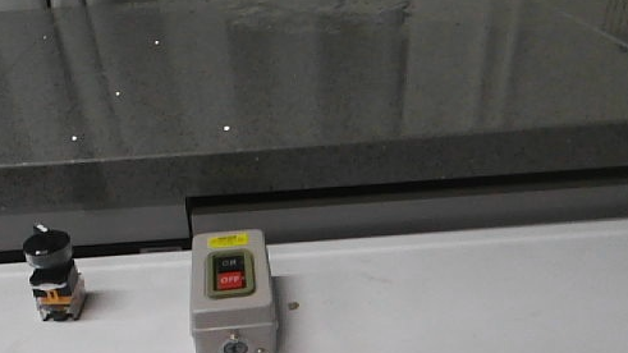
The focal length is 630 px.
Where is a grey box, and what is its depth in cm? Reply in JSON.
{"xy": [233, 313], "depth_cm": 41.4}
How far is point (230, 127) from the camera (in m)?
0.55
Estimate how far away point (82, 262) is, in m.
0.56
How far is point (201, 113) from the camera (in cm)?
58.8
